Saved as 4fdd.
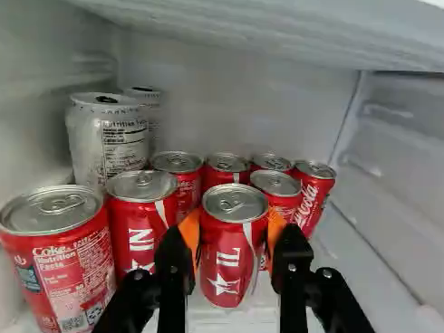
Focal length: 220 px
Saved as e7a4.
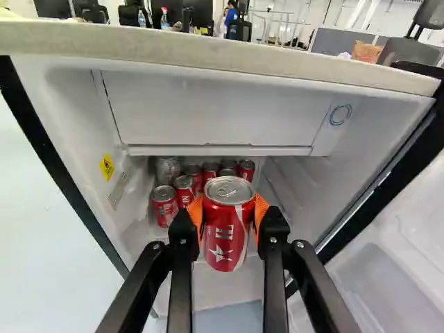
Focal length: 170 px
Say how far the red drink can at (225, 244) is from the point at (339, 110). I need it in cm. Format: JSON {"value_cm": 28.2}
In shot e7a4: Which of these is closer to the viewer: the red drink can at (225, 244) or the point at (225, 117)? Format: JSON {"value": "red drink can at (225, 244)"}
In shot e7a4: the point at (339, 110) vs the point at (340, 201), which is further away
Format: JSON {"value": "point at (340, 201)"}
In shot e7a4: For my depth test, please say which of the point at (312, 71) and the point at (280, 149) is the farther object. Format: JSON {"value": "point at (280, 149)"}
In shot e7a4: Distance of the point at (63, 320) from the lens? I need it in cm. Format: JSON {"value_cm": 53.2}
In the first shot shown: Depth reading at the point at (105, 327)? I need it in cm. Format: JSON {"value_cm": 9.3}
